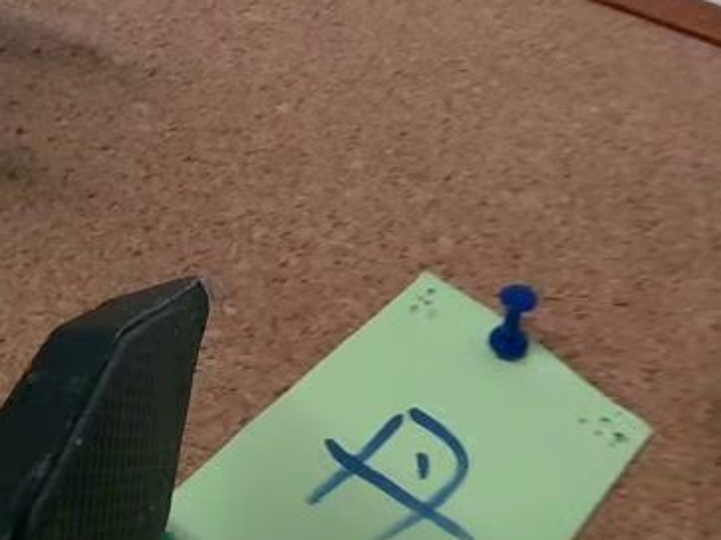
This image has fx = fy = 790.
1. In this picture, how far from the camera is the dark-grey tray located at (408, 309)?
Dark-grey tray not found
2. What's the depth of the note located at (396, 529) in this frame?
12.5 centimeters
3. Distance of pixel (620, 340) from the lens?
14.7 centimeters
